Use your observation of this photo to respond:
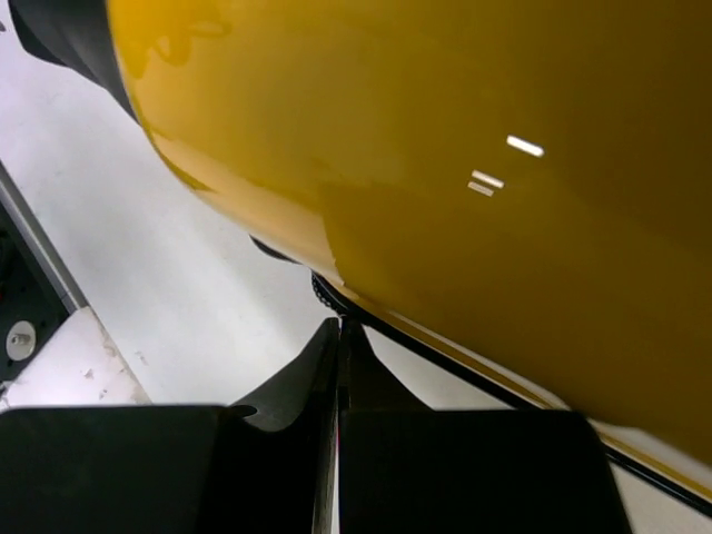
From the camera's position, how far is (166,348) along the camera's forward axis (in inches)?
11.44

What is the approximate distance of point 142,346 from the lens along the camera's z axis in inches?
11.70

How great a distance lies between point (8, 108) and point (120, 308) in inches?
9.89

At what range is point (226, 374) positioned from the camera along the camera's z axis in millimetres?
272

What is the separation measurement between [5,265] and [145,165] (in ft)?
0.462

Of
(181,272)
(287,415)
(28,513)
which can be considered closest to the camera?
(28,513)

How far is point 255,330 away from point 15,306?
217mm

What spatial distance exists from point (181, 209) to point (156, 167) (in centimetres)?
4.6

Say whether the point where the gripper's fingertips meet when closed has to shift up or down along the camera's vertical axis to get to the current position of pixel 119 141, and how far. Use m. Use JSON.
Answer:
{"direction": "up", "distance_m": 0.120}

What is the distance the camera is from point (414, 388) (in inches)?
9.19

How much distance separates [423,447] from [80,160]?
410 millimetres

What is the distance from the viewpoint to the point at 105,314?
314mm

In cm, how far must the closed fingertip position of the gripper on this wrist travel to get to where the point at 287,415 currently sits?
7.9

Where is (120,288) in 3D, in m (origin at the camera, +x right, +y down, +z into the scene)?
(-0.170, 0.013, 0.313)

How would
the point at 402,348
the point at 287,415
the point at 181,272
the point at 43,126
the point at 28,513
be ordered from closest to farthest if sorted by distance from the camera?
the point at 28,513 < the point at 287,415 < the point at 402,348 < the point at 181,272 < the point at 43,126

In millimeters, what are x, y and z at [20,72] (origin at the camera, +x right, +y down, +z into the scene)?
(-315, -184, 406)

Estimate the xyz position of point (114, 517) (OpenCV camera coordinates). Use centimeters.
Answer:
(-1.6, 1.6, 2.9)

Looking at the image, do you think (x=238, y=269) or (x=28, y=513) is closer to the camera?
(x=28, y=513)

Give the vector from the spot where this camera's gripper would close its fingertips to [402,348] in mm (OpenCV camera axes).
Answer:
(29, 23, 90)

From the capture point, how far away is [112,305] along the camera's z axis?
0.313 metres

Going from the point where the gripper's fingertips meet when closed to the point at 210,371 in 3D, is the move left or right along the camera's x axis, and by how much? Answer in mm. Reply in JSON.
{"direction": "left", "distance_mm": 88}

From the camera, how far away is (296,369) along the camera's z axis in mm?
98

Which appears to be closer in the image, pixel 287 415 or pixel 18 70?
pixel 287 415

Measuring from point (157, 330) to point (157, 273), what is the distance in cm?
4.0

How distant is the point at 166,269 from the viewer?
0.995ft

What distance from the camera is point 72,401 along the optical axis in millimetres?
308
